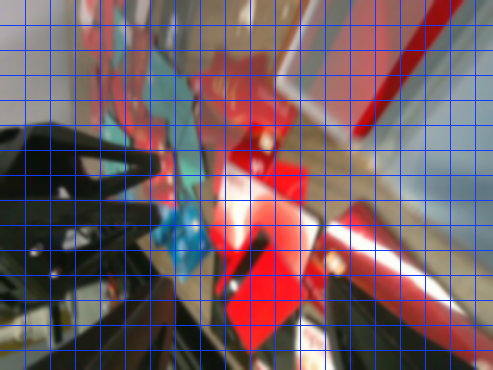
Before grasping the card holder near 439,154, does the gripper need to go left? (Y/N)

N

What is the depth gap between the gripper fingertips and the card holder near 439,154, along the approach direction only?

about 3.3cm

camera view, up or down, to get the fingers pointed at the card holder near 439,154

up

